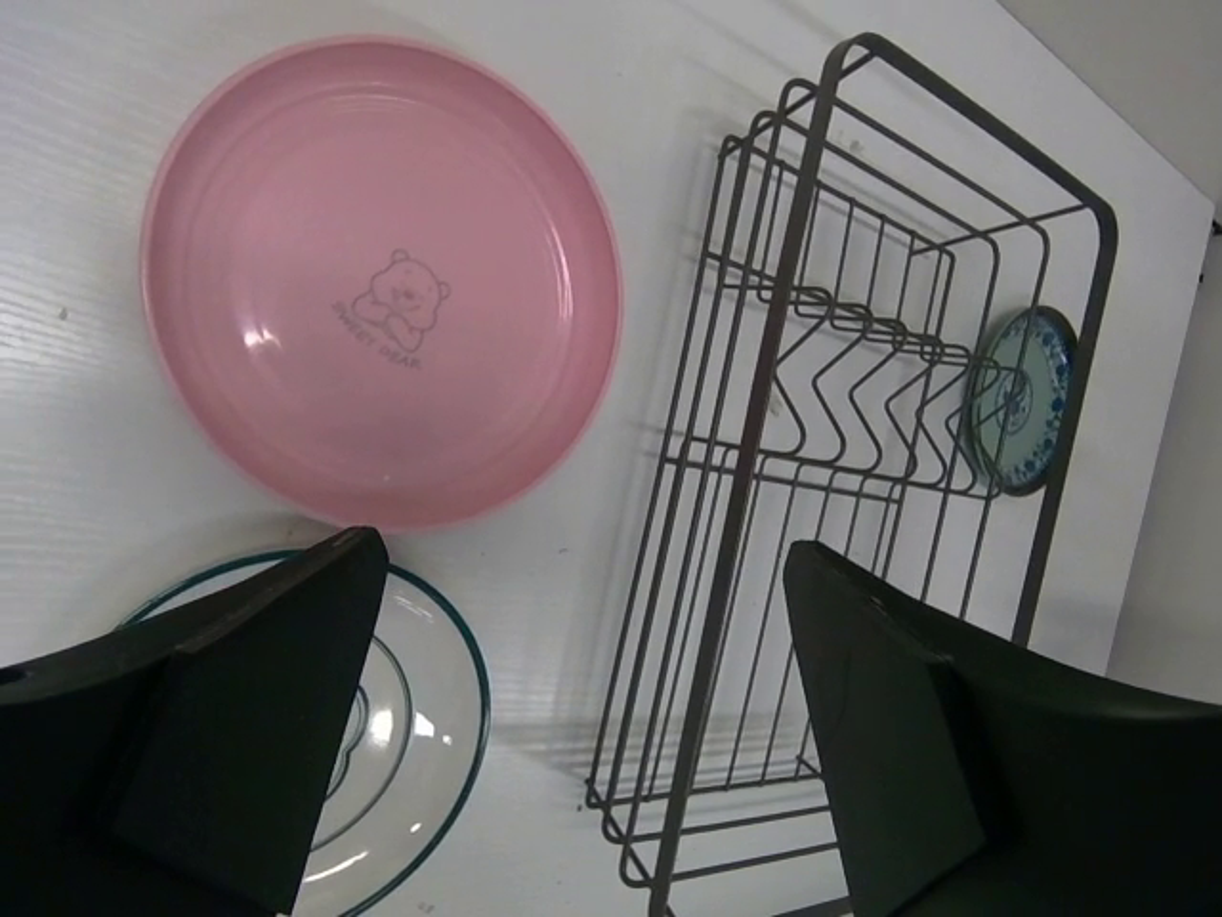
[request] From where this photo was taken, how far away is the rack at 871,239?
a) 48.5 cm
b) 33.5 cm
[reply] a) 48.5 cm
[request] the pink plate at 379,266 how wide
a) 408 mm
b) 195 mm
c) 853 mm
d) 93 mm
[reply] b) 195 mm
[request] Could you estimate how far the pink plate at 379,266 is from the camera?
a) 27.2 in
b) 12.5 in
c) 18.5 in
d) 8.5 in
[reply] b) 12.5 in
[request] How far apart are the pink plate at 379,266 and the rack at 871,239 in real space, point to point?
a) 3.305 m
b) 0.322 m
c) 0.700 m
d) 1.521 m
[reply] b) 0.322 m
